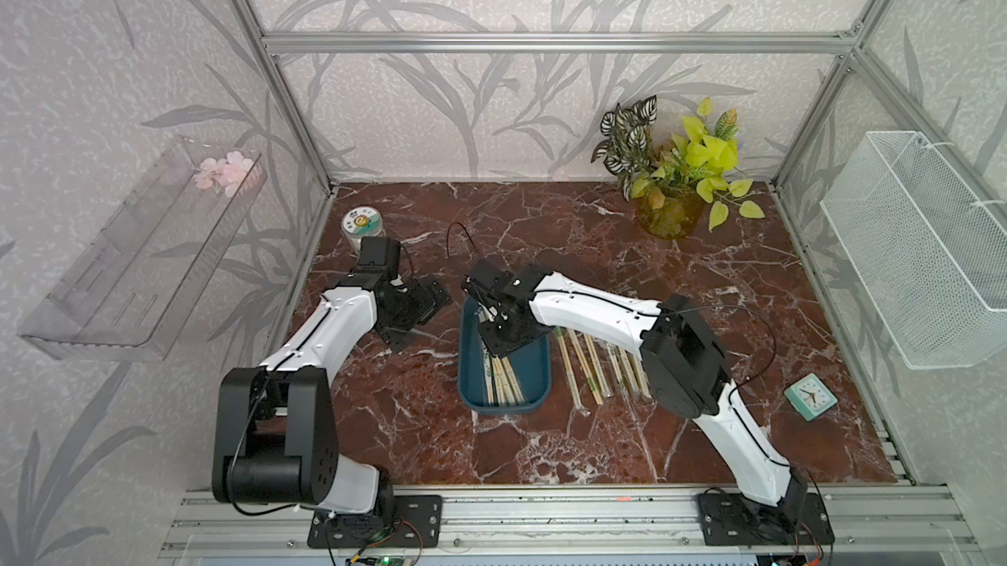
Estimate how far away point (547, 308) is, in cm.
64.8
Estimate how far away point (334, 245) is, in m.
1.103
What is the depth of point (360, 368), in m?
0.917
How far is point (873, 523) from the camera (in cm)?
75.8
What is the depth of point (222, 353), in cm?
87.5
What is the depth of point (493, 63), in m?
1.023
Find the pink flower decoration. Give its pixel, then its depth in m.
(234, 172), 0.772 m
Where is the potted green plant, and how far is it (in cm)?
(667, 182), 98.1 cm
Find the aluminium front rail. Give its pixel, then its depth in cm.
(869, 521), 76.4 cm
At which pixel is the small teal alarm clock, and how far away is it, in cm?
(808, 394), 86.0 cm
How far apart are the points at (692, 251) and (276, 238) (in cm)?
93.8
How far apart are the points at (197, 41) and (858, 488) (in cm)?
133.7
